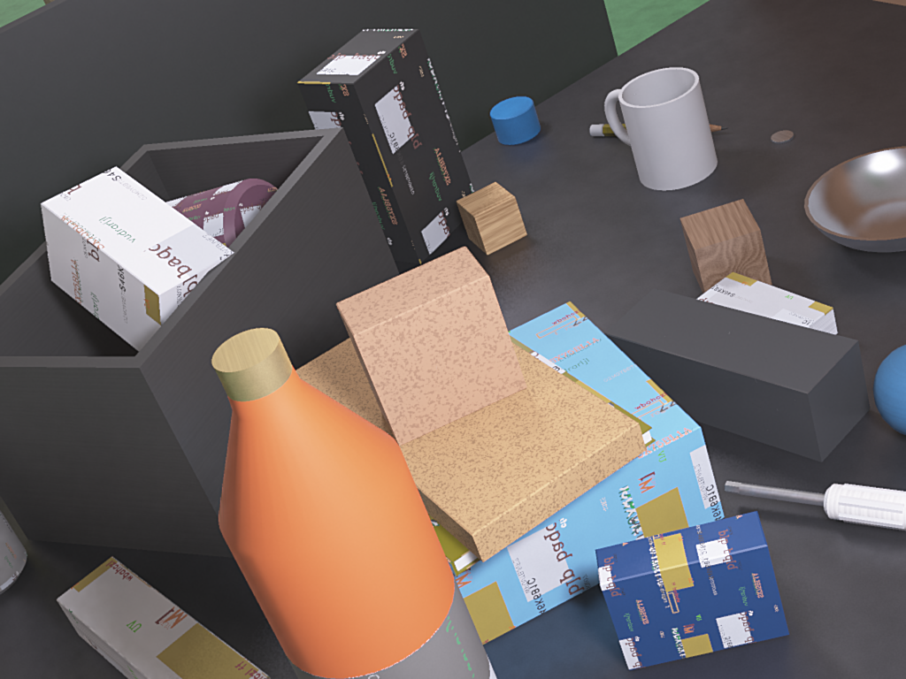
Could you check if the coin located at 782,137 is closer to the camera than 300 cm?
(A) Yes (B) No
(A)
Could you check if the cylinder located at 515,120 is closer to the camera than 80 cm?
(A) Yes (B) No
(B)
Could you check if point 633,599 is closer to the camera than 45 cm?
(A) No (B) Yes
(A)
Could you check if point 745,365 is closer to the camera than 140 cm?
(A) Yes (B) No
(A)
